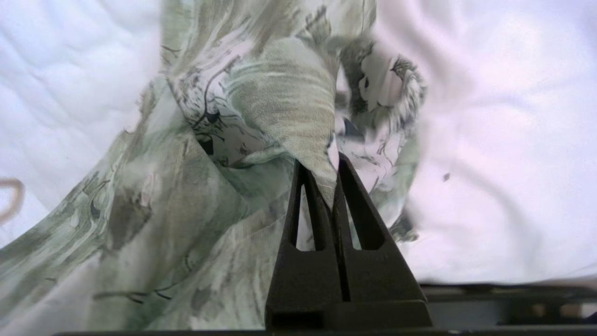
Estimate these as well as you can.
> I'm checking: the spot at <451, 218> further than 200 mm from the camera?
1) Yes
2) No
1) Yes
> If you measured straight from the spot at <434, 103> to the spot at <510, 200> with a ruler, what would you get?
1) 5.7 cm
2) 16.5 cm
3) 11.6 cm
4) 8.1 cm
3) 11.6 cm
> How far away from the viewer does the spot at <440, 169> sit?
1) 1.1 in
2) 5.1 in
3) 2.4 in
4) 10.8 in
4) 10.8 in
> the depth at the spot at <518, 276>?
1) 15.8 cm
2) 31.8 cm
2) 31.8 cm
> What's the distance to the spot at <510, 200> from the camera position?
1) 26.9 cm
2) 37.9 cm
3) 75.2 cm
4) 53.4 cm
1) 26.9 cm
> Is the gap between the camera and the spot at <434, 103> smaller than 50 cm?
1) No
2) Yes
2) Yes
